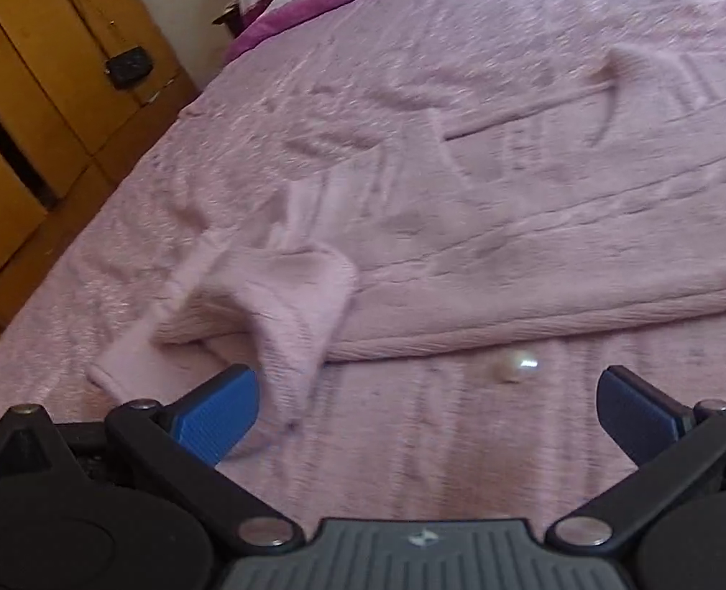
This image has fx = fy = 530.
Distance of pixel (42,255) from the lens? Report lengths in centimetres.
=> 185.7 cm
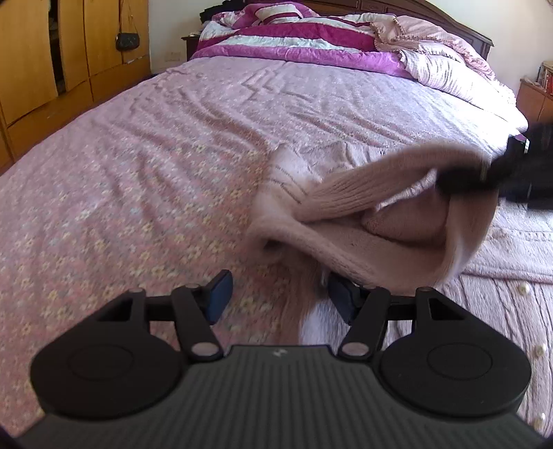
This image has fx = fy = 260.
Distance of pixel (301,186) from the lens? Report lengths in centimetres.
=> 21.1 cm
